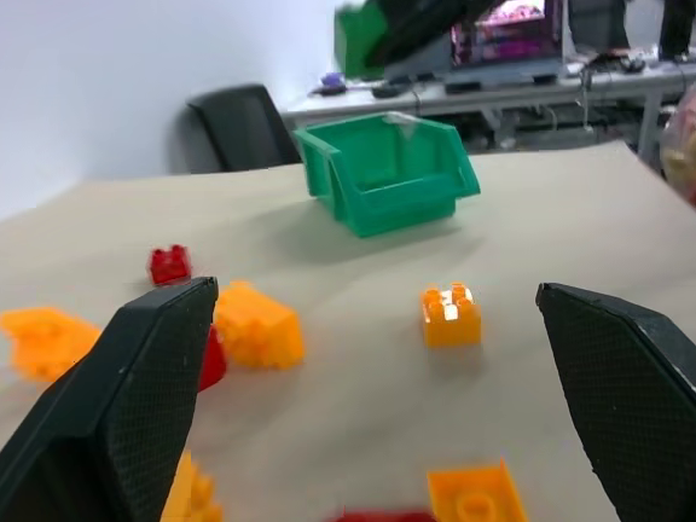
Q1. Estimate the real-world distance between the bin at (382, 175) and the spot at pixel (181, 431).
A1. ~20.1 inches.

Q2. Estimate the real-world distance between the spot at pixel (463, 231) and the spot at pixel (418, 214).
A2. ~1.7 inches.

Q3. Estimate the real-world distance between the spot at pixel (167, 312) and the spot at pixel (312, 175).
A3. ~17.7 inches.

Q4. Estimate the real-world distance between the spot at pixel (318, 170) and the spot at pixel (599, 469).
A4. ~17.2 inches.

